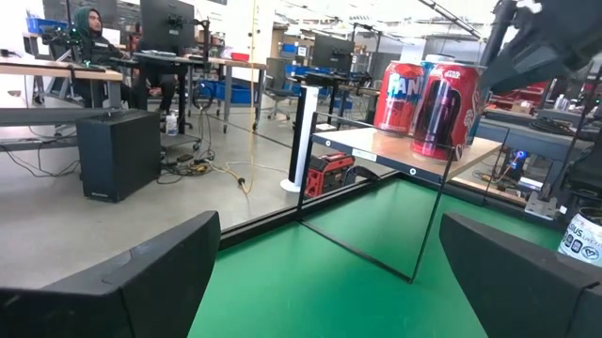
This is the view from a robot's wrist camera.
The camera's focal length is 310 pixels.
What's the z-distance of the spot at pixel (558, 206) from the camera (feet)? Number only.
2.0
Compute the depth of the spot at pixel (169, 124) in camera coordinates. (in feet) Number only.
10.2
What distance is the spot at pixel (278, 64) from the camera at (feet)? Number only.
14.7
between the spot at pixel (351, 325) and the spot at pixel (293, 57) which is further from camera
spot at pixel (293, 57)
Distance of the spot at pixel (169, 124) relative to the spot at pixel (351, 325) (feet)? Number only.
10.6
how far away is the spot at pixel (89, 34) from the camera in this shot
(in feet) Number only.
7.7
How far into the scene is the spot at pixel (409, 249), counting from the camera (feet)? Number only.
1.5
